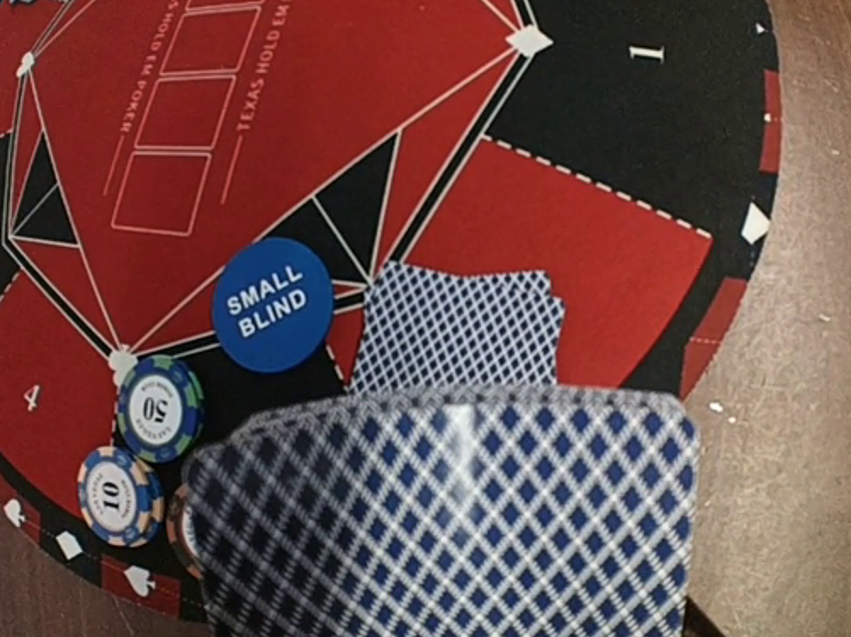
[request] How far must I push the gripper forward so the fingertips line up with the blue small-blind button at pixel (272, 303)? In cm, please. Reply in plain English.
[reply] In the gripper's forward direction, the gap from the tips to the blue small-blind button at pixel (272, 303) measures 11.0 cm.
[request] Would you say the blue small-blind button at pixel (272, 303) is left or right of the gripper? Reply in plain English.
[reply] To bring the tool in line with the blue small-blind button at pixel (272, 303), nudge it left.
